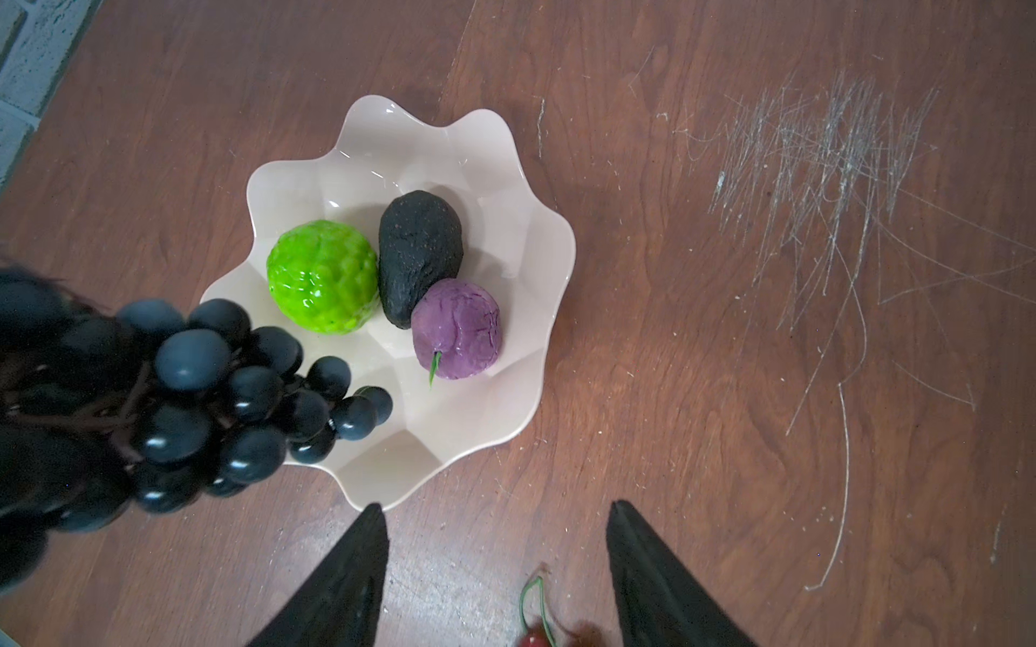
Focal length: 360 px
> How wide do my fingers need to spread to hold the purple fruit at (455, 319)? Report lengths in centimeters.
5.2 centimeters
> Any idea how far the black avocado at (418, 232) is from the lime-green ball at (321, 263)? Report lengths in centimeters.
6.3 centimeters
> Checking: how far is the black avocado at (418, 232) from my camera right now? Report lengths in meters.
0.240 meters
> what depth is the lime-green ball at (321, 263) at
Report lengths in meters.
0.228 meters
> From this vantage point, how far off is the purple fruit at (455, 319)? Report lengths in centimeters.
21.2 centimeters
